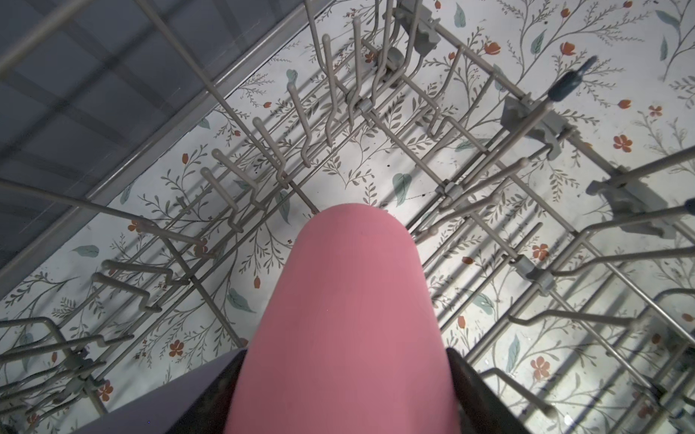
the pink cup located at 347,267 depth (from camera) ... 8.7 cm.
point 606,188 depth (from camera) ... 15.8 cm.
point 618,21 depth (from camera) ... 26.5 cm.
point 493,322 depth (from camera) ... 21.6 cm.
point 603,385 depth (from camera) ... 20.1 cm.
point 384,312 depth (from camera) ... 7.5 cm.
